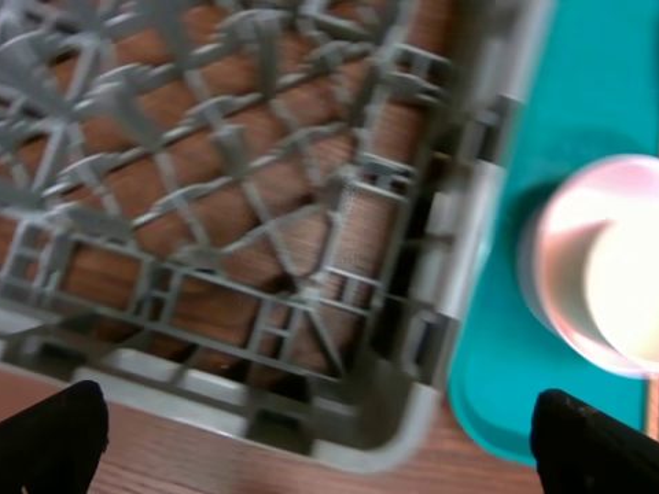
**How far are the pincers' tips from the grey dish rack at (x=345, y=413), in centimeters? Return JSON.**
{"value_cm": 12.6}

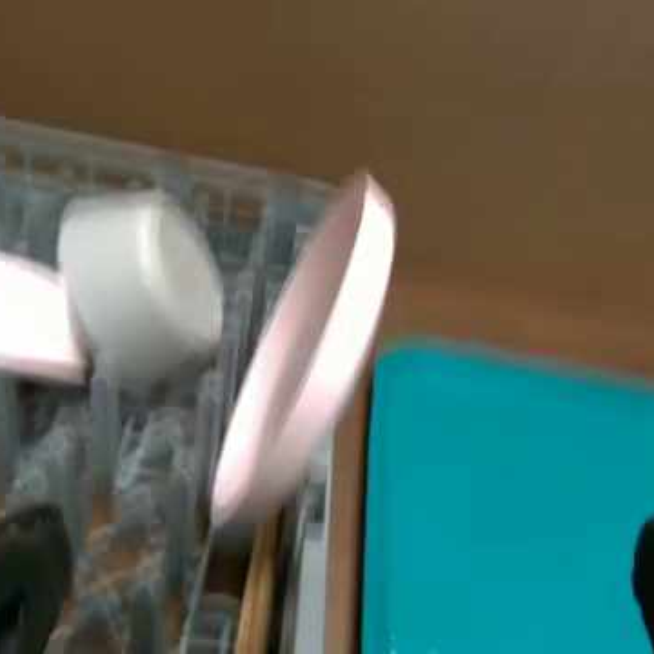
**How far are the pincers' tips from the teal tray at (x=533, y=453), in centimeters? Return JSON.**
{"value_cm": 37.1}

